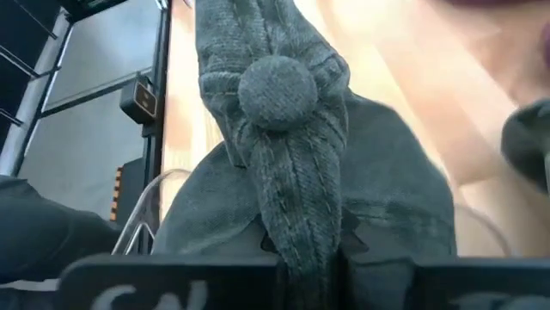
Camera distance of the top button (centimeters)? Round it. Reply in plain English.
Around 6 cm.
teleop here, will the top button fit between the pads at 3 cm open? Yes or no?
Yes
